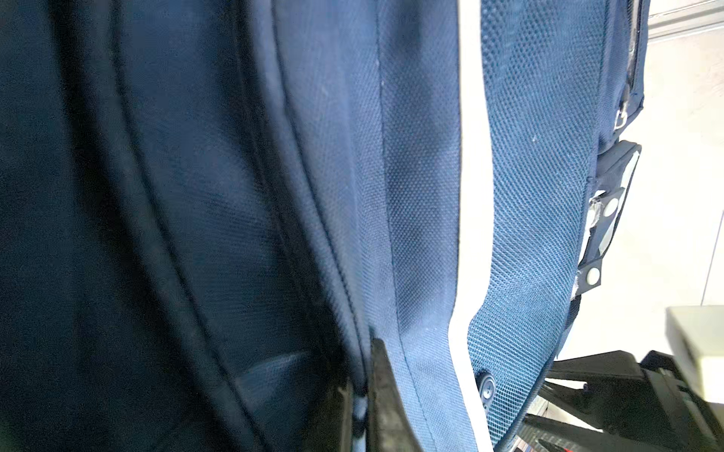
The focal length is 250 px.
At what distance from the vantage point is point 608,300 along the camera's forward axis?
537 mm

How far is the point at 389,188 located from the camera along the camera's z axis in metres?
0.085

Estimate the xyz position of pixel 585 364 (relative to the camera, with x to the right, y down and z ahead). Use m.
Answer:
(0.171, 0.106, 0.192)

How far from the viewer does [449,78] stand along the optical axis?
0.230 feet

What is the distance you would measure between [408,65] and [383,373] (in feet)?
0.276

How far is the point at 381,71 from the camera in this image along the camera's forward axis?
68 mm

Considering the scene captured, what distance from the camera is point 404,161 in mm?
80

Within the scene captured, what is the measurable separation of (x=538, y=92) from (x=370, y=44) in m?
0.077

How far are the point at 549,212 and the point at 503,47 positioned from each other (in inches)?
3.19

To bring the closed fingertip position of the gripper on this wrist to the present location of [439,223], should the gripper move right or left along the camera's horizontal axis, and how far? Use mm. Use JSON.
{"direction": "right", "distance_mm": 29}

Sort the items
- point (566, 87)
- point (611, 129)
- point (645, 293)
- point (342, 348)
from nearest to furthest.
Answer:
point (342, 348) < point (566, 87) < point (611, 129) < point (645, 293)

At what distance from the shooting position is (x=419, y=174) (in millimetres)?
82

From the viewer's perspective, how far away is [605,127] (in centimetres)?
13.8

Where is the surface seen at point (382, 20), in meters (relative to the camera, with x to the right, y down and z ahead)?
(0.006, -0.045, 0.063)

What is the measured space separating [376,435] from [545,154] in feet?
0.397

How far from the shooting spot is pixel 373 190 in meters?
0.082

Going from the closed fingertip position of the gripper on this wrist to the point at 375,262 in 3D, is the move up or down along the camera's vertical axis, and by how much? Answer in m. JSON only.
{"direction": "up", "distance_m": 0.035}

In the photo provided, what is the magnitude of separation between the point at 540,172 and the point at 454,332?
78 mm

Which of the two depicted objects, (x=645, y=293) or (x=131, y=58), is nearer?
(x=131, y=58)

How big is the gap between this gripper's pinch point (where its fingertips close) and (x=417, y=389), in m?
0.032

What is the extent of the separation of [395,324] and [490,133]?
0.076 metres

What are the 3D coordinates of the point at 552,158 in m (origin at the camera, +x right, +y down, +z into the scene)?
(0.088, -0.024, 0.115)

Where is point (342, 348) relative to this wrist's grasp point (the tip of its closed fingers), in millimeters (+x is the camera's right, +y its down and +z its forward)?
(-5, -9, -10)

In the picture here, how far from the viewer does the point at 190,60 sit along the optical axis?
58 millimetres

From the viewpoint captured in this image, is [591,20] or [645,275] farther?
[645,275]

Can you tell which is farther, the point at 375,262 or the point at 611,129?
the point at 611,129

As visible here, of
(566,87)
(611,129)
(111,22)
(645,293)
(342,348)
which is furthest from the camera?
(645,293)
